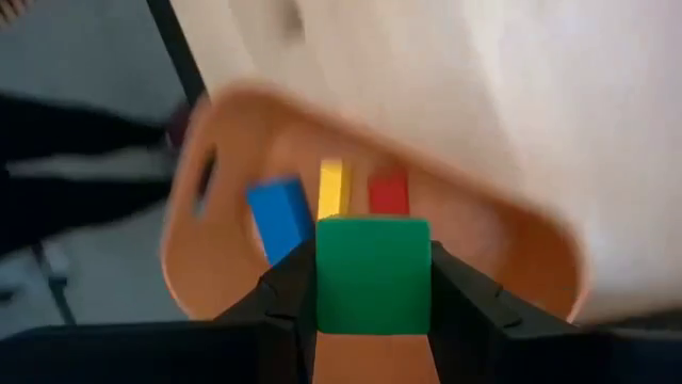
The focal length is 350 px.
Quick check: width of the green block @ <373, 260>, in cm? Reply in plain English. The green block @ <373, 260> measures 2.8 centimeters across.
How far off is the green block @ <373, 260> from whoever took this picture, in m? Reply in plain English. The camera is separated from the green block @ <373, 260> by 0.087 meters.
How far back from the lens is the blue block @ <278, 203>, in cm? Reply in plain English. In camera coordinates, the blue block @ <278, 203> has a depth of 23.5 centimeters.
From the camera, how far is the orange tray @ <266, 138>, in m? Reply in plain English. In camera coordinates, the orange tray @ <266, 138> has a depth of 0.244 meters.
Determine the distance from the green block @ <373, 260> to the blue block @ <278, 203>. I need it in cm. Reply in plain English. The 3D distance between the green block @ <373, 260> and the blue block @ <278, 203> comes to 15.7 centimeters.
